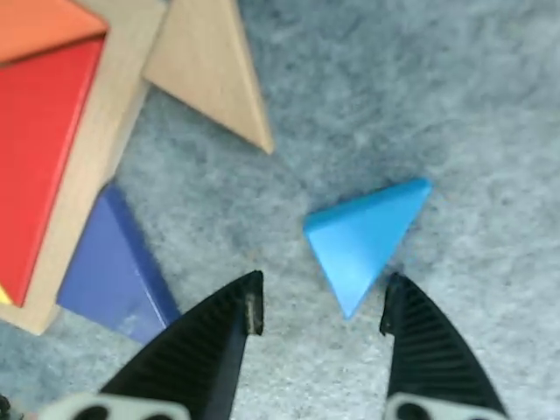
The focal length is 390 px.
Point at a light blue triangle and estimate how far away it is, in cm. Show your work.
Position in the image: (364, 241)
Edge pixels: (325, 209), (393, 252)
Apparent size = sqrt((393 - 325)^2 + (252 - 209)^2) = 80 px
Physical size ≈ 2.2 cm
Depth = focal length * physical size / apparent size = 390 * 2.2 / 80 = 10.7 cm
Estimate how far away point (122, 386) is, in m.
0.08
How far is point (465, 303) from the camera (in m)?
0.12
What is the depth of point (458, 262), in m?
0.11
